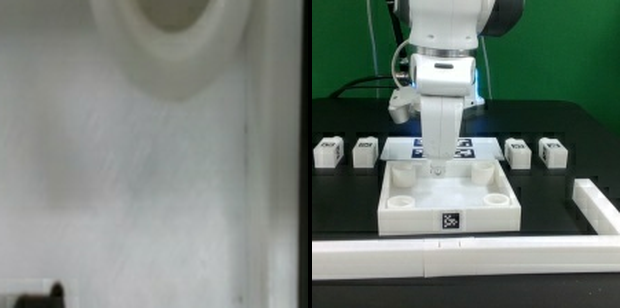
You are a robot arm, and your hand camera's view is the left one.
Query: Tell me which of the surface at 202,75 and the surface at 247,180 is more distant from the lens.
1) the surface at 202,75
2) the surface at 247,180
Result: 2)
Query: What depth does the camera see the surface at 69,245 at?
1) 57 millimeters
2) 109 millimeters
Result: 2)
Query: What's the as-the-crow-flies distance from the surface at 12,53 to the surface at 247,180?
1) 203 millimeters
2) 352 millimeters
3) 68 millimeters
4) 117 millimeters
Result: 3)
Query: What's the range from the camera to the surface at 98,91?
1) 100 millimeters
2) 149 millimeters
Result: 1)
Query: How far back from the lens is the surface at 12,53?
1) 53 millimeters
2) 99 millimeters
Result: 2)
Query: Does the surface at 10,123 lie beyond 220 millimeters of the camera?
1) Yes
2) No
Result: 2)
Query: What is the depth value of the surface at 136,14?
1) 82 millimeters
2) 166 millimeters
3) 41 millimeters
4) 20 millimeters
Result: 1)
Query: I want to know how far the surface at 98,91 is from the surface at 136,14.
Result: 23 millimeters
